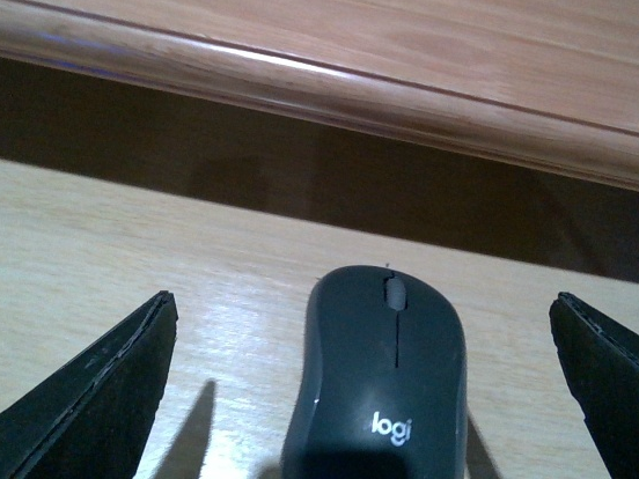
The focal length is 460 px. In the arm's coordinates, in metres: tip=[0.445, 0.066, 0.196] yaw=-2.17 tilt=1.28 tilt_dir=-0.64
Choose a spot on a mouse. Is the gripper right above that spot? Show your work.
Mouse: at (373, 385)
Where the gripper would land: (331, 378)
Error right in the image ≈ 0.011 m
Error up in the image ≈ -0.002 m
Image right, in the arm's axes = (cos(yaw), sin(yaw)) = (cos(-2.17), sin(-2.17)) = (-0.564, -0.826)
Image up, in the arm's axes = (-sin(yaw), cos(yaw)) = (0.826, -0.564)
Move = error right × image right + error up × image up = 0.011 × (-0.564, -0.826) + (-0.002) × (0.826, -0.564) = (-0.008, -0.008) m
Goal = tip + move = (0.445, 0.066) + (-0.008, -0.008) = (0.437, 0.058) m
Distance to move = √((-0.008)² + (-0.008)²) = 0.011 m
Lined up (within 0.02 m)? 0.011 < 0.02, so yes
